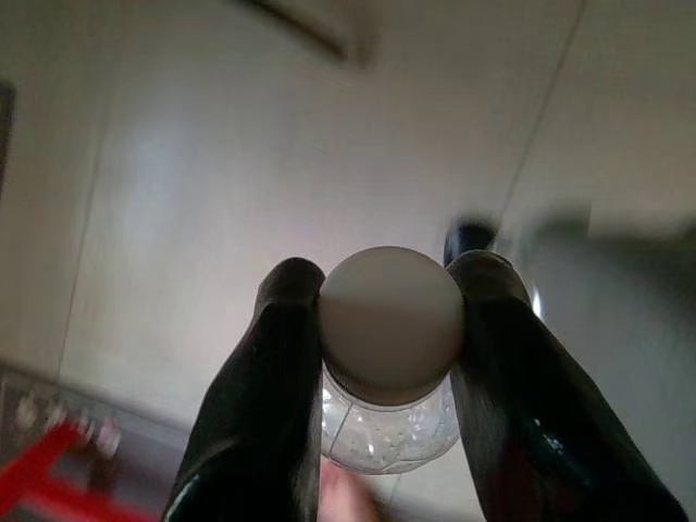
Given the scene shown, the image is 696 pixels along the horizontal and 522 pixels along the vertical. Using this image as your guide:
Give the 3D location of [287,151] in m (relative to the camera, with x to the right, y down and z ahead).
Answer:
(-0.086, -0.148, 0.611)

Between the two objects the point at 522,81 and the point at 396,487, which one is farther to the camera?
the point at 396,487

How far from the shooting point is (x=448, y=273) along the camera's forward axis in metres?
0.09

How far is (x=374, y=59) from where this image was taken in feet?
1.85

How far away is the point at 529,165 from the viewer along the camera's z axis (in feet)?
1.84

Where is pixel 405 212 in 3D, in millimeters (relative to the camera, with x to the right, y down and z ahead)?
(76, -62, 599)

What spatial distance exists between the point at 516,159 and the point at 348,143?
220 millimetres

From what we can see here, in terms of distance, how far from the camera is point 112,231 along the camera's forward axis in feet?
2.29

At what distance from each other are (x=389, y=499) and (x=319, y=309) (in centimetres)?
71.8

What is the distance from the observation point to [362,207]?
0.61 metres

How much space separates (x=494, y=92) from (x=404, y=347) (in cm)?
55.4

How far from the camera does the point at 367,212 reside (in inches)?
23.91

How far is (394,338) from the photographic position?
7.9 cm

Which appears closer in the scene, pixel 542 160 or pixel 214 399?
pixel 214 399

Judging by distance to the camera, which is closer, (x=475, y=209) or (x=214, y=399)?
(x=214, y=399)

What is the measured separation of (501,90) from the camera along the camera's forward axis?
55.2 cm

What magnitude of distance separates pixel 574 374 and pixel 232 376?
0.167ft

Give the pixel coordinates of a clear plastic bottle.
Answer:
[387, 430]
